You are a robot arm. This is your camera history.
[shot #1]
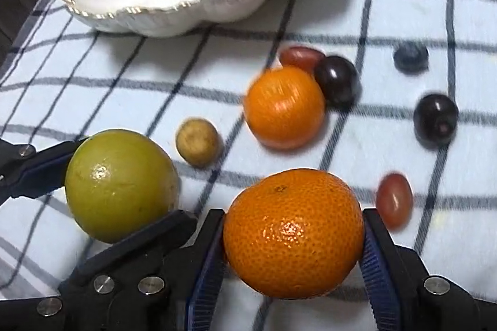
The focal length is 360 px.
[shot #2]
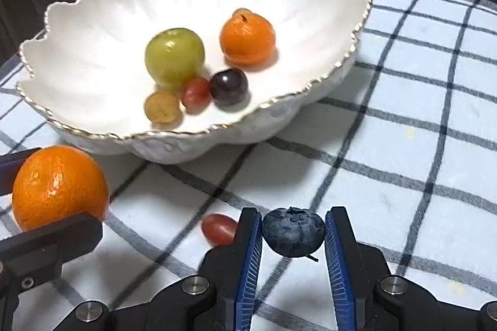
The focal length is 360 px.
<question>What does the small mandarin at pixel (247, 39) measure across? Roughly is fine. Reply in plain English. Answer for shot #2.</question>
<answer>Edge to edge, the small mandarin at pixel (247, 39) spans 0.04 meters.</answer>
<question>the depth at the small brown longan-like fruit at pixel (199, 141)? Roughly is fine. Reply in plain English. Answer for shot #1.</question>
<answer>The small brown longan-like fruit at pixel (199, 141) has a depth from the camera of 0.19 meters.</answer>
